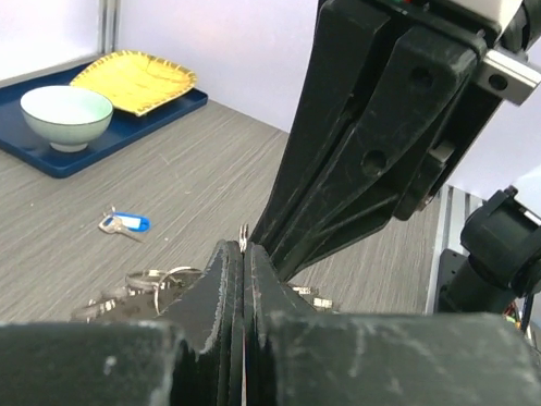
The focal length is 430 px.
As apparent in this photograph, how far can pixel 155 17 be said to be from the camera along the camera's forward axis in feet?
2.668

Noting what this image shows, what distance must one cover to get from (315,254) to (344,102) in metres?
0.075

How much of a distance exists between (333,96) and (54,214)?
0.399 m

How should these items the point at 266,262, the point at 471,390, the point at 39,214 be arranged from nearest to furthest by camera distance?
the point at 471,390
the point at 266,262
the point at 39,214

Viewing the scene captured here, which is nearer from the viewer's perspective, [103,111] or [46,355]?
[46,355]

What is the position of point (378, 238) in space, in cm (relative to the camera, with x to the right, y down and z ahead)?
(14.4, 4.8, 58.0)

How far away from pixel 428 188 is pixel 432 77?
62 millimetres

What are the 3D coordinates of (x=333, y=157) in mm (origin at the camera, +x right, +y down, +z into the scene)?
(23, -17, 159)

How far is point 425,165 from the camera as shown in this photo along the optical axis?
175 mm

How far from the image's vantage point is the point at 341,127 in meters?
0.157

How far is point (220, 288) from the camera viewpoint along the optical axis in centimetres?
9.9

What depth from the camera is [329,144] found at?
161mm

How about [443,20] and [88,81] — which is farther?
[88,81]

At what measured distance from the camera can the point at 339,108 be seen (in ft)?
0.504

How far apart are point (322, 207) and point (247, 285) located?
68 millimetres

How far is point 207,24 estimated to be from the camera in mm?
776

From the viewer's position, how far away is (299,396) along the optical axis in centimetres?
3.1

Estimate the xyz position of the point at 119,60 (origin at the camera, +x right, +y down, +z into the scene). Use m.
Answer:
(-0.272, -0.256, 0.753)

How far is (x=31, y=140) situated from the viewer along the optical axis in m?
0.545

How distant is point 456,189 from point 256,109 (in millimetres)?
387

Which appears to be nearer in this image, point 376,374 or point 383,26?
point 376,374

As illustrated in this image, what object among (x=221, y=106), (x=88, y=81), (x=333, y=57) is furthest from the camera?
(x=221, y=106)

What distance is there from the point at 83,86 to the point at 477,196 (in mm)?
681
